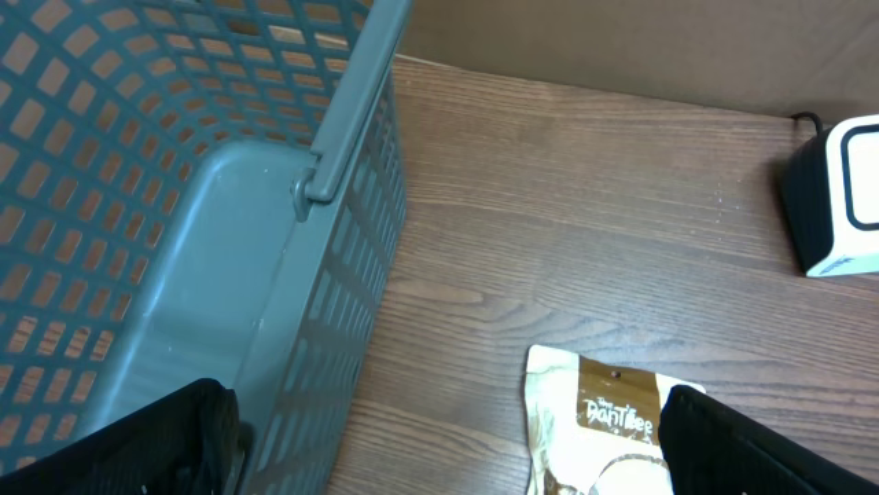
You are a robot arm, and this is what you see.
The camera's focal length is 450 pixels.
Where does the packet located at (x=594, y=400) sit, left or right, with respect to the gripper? right
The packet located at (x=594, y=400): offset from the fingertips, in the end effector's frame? 12.6 cm to the right, 20.3 cm down, 20.5 cm forward
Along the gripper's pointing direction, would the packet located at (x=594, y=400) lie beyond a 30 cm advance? no
